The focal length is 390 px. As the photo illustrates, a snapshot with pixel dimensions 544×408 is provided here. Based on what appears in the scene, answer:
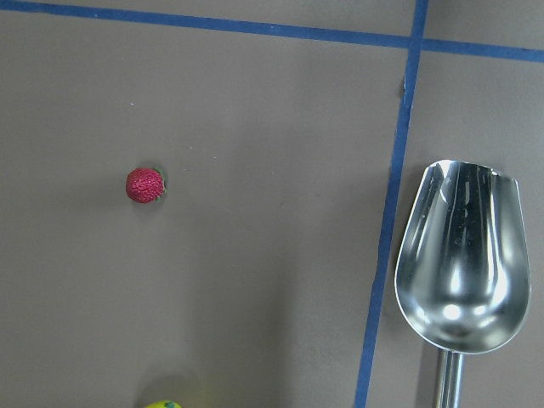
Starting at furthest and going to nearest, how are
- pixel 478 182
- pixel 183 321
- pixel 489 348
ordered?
pixel 183 321
pixel 478 182
pixel 489 348

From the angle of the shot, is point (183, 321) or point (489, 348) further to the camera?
point (183, 321)

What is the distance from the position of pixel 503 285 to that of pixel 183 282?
0.26 m

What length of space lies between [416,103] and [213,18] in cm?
19.1

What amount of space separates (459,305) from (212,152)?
0.24m

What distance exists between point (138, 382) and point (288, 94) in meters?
0.29

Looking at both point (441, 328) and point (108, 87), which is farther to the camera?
point (108, 87)

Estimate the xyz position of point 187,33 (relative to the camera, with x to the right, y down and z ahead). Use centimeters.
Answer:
(-7.6, -15.1, 35.0)

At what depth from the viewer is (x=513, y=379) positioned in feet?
1.07

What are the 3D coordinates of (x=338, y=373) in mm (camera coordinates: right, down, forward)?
(57, 148, 341)

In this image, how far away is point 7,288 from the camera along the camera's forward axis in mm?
373

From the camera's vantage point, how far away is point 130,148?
35.8 centimetres

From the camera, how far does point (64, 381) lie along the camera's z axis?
369 mm

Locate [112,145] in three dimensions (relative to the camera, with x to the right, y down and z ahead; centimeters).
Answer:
(-14.7, -5.2, 35.9)

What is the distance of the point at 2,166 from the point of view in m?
0.37

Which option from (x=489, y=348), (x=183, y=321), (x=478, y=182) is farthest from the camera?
(x=183, y=321)

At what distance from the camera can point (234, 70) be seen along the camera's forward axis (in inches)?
13.61

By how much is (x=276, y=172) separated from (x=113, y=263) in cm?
17.2

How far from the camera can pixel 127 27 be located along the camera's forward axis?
35.6 cm

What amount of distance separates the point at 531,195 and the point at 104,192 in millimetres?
370

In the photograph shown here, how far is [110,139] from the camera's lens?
0.36 meters

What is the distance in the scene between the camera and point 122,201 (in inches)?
14.15

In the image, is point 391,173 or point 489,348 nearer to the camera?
point 489,348
